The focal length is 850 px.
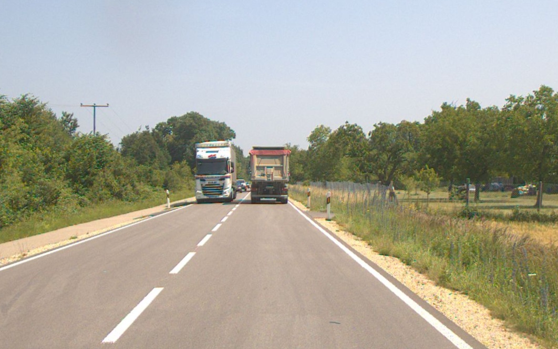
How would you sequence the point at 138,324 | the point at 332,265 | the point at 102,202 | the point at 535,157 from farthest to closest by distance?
the point at 535,157
the point at 102,202
the point at 332,265
the point at 138,324

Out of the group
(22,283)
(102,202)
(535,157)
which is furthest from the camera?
(535,157)

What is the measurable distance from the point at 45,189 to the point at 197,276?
84.2 ft

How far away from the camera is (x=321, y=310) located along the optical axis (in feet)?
33.3

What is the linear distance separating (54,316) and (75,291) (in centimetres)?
225

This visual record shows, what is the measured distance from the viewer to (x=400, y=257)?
18.9 m

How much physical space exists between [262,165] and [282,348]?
46.7 meters

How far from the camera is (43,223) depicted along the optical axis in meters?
32.3

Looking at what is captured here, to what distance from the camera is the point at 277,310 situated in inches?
396

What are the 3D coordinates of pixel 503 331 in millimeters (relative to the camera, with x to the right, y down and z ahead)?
(2455, 1636, 9281)

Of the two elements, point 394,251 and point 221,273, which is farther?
point 394,251

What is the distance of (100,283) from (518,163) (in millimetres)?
55706

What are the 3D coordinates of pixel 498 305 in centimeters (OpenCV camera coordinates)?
(279, 158, 1072)

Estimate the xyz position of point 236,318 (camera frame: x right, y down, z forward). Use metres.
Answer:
(-0.48, 1.53, 9.46)

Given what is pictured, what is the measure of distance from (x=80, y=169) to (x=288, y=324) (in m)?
39.6

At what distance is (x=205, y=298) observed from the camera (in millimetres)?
10958

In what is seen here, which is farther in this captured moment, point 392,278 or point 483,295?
point 392,278

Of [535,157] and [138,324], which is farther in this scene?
[535,157]

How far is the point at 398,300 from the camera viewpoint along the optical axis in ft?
35.8

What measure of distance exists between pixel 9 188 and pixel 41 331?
921 inches

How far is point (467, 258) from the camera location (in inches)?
621

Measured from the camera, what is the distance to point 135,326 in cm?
898

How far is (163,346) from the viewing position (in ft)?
25.8
